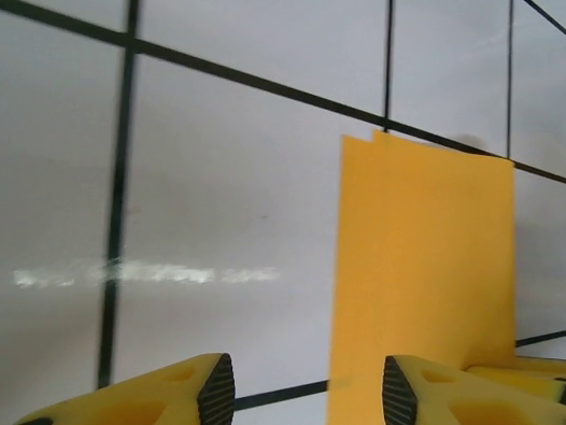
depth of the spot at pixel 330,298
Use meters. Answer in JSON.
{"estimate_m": 0.151}

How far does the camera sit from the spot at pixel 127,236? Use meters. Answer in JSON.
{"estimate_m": 0.112}

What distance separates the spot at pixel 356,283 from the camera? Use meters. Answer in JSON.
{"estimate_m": 0.159}

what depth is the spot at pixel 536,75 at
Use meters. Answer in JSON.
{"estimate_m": 0.249}

